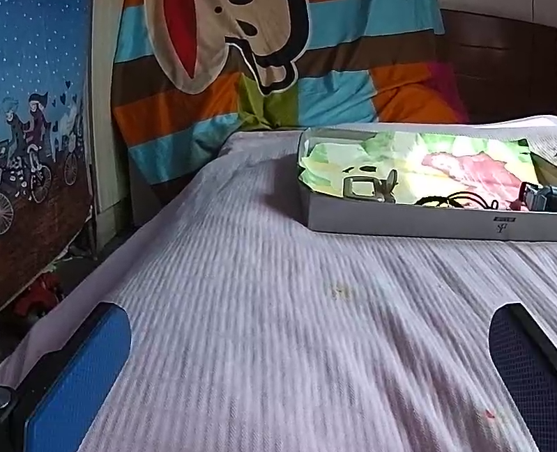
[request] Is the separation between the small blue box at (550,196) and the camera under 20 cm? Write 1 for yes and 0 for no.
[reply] 0
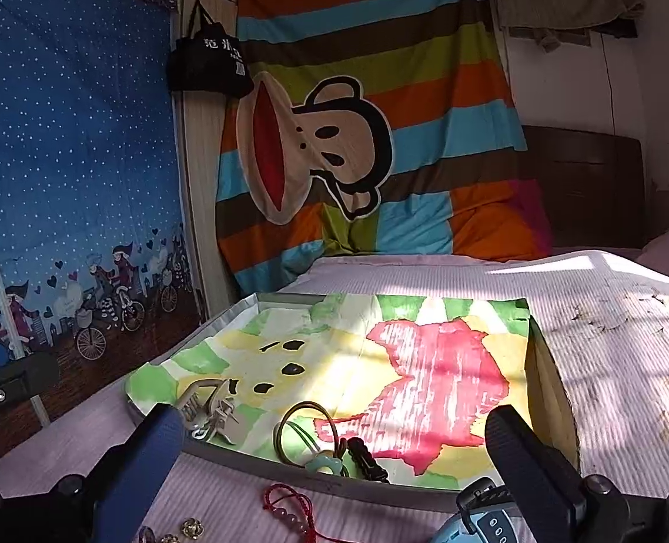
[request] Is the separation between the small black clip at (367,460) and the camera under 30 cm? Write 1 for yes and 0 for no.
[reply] 1
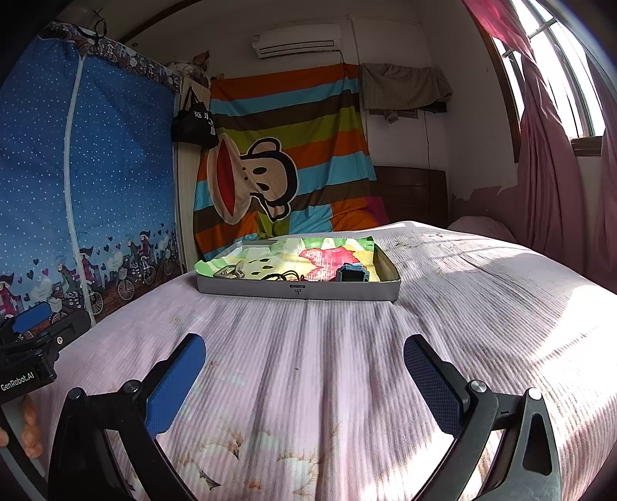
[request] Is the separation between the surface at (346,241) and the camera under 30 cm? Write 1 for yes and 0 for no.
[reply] 0
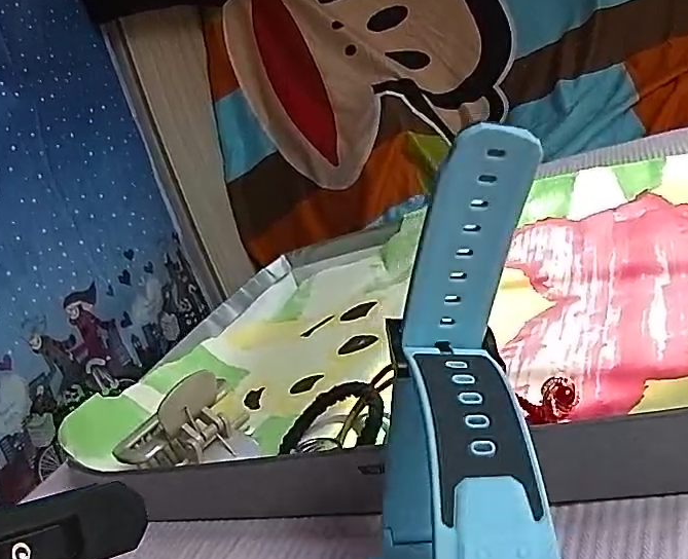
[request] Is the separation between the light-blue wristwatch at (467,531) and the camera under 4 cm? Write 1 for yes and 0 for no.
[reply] 0
